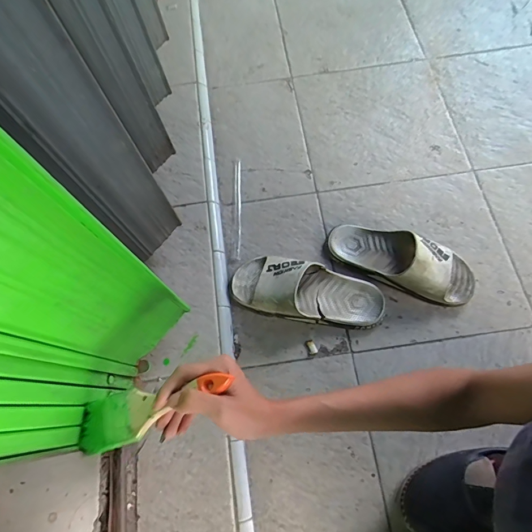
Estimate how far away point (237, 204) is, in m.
0.673
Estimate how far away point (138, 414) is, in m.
0.344
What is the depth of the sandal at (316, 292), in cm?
58.3
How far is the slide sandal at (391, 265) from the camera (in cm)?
59.1
